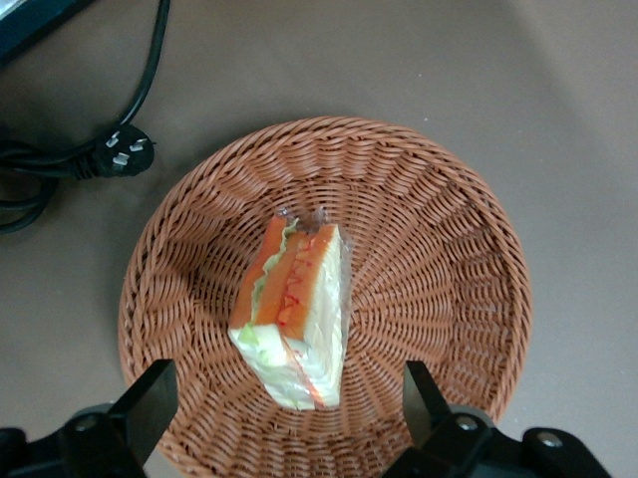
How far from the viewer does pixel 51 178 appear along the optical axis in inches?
10.89

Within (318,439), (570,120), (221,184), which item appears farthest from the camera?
(570,120)

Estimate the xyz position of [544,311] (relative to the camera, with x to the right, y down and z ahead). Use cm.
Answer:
(20.8, 6.3, 35.8)

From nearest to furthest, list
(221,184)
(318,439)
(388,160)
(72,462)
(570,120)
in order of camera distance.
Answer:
(72,462) → (221,184) → (388,160) → (318,439) → (570,120)

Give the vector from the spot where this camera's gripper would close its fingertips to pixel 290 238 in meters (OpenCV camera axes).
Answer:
(-0.009, -0.056, 0.101)

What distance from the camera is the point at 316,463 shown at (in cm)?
30.5

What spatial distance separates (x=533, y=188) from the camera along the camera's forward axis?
0.345 m

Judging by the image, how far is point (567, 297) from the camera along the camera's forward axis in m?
0.361

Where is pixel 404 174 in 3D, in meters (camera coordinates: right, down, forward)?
(0.062, -0.052, 0.288)

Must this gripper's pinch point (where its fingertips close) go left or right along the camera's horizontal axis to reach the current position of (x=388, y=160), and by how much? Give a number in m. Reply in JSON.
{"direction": "right", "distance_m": 0.061}

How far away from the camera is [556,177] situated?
13.69 inches

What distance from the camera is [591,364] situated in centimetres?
37.2

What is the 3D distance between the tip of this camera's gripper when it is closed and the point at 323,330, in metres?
0.055

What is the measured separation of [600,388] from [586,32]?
333 millimetres

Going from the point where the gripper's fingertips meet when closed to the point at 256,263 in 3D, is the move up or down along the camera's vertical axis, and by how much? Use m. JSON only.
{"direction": "up", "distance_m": 0.041}

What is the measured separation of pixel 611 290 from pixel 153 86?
44.3cm

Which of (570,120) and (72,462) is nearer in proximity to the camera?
(72,462)

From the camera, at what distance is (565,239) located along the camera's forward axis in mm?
355

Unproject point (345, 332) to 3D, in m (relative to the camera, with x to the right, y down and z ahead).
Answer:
(0.016, 0.061, 0.269)

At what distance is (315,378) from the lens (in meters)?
0.229

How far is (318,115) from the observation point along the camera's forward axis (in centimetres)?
30.9

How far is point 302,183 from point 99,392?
0.749ft

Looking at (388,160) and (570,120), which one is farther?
(570,120)

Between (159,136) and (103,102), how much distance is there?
4.6 centimetres

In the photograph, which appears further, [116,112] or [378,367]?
[378,367]

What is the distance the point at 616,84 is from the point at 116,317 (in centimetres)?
47.4

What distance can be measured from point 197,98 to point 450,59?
0.208 meters
